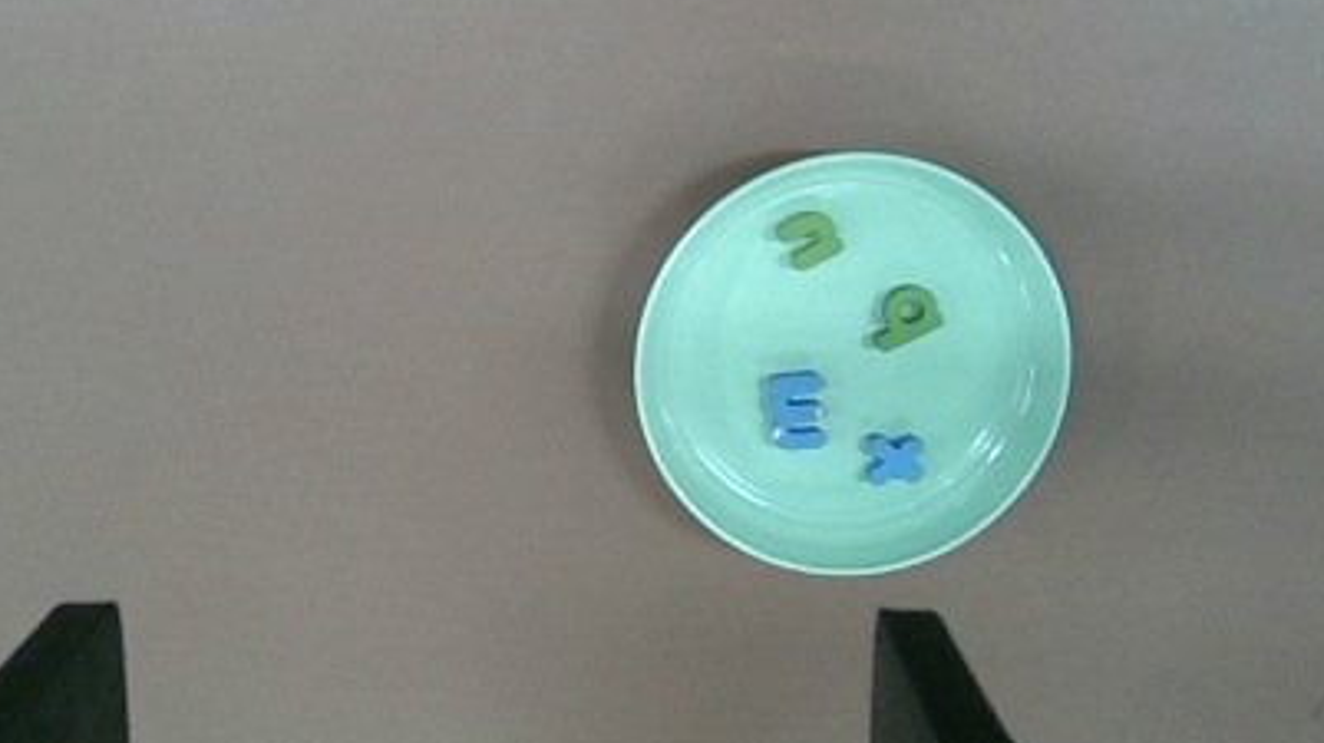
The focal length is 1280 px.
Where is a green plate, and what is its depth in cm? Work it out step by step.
Pixel: (850, 351)
Endpoints: (635, 363), (1068, 363)
Apparent span = 1068 - 635 = 433 px
Real span ≈ 19.9 cm
Distance = focal length · real span / apparent span = 1280 · 19.9 / 433 = 58.8 cm
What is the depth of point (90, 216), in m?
0.598
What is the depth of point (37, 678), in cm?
13.0
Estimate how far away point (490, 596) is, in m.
0.628
